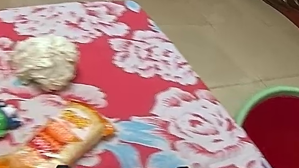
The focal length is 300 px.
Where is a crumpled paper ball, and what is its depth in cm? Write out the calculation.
Location: (45, 63)
Endpoints: (39, 88), (48, 35)
Apparent span = √((48 - 39)² + (88 - 35)²) = 54 px
Actual span ≈ 5.3 cm
Distance from the camera = focal length · actual span / apparent span = 300 · 5.3 / 54 = 29.4 cm
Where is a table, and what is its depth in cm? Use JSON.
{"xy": [171, 87], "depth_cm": 33.0}
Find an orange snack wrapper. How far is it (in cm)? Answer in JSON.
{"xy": [53, 148], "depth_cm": 22.3}
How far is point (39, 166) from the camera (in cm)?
21.2
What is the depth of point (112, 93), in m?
0.308
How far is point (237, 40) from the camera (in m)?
1.580
